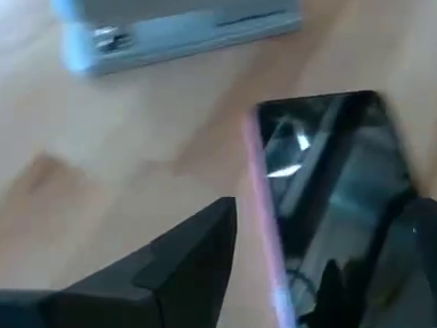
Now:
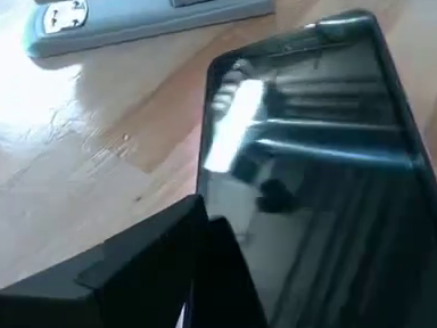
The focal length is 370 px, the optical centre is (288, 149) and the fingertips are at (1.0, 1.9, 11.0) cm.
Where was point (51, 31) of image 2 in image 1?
[101, 53]
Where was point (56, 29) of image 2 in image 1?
[105, 50]
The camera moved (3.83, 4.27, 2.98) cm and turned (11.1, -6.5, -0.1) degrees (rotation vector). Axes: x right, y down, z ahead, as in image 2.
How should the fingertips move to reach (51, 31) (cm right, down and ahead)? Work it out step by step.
Match in image 1: (101, 53)
Lens distortion: small
Without the rotation = (101, 53) rotated by (-11.1, 6.5, 0.1) degrees = (156, 129)
Disparity in x = 156 - 51 = 105 px
Pixels from centre = 156 - 288 = -132 px
Depth = (focal length * move right - pixels from centre * move ahead) / disparity = (370 * 3.83 - (-132) * 2.98) / 105 = (1417.1 - (-393.36)) / 105 = 1810.46 / 105 = 17.2 cm
Right of the camera = (x - centre x) * depth / focal length = (51 - 288) * 17.2 / 370 = -11.0 cm
Down from the camera = (y - centre y) * depth / focal length = (31 - 149) * 17.2 / 370 = -5.5 cm
From the fingertips = (right, down, depth) - fingertips = (-11.0, -5.5, 17.2) - (1.0, 1.9, 11.0) = (-12.0, -7.4, 6.2) cm
Would closing now pinch that exact spot? no
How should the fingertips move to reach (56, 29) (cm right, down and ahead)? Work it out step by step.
Match in image 1: (105, 50)
Lens distortion: small
Without the rotation = (105, 50) rotated by (-11.1, 6.5, 0.1) degrees = (160, 126)
Disparity in x = 160 - 56 = 104 px
Pixels from centre = 160 - 288 = -128 px
Depth = (focal length * move right - pixels from centre * move ahead) / disparity = (370 * 3.83 - (-128) * 2.98) / 104 = (1417.1 - (-381.44)) / 104 = 1798.54 / 104 = 17.3 cm
Right of the camera ≈ -11.0 cm
Down from the camera ≈ -5.7 cm
From the fingertips = (right, down, depth) - fingertips = (-11.0, -5.7, 17.3) - (1.0, 1.9, 11.0) = (-12.0, -7.6, 6.3) cm
Would closing now pinch that exact spot? no
